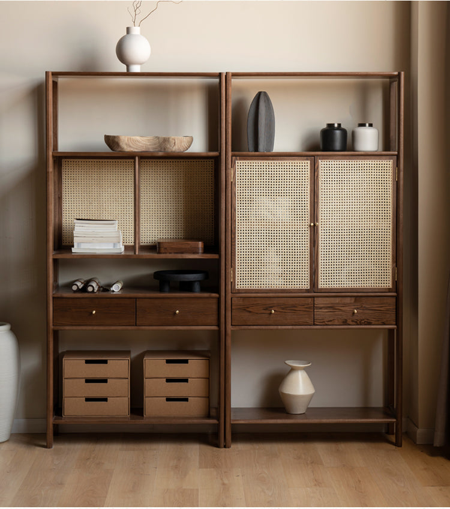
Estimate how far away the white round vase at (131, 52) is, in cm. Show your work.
Endpoints: (133, 26), (133, 72)
Physical size ≈ 24.8 cm
Size in pixels = 72 - 26 = 46 px
Focal length ≈ 600 px
Distance from the camera = focal length × physical size / size in pixels = 600 × 24.8 / 46 = 323.5 cm
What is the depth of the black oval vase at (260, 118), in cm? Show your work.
Endpoints: (260, 91), (260, 152)
Physical size ≈ 33.5 cm
Size in pixels = 152 - 91 = 61 px
Distance from the camera = focal length × physical size / size in pixels = 600 × 33.5 / 61 = 329.5 cm
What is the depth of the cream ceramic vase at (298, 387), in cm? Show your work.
Endpoints: (296, 360), (296, 414)
Physical size ≈ 30.9 cm
Size in pixels = 414 - 360 = 54 px
Distance from the camera = focal length × physical size / size in pixels = 600 × 30.9 / 54 = 343.3 cm
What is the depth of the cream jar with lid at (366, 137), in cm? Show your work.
Endpoints: (365, 122), (365, 151)
Physical size ≈ 16.0 cm
Size in pixels = 151 - 122 = 29 px
Distance from the camera = focal length × physical size / size in pixels = 600 × 16.0 / 29 = 331.0 cm
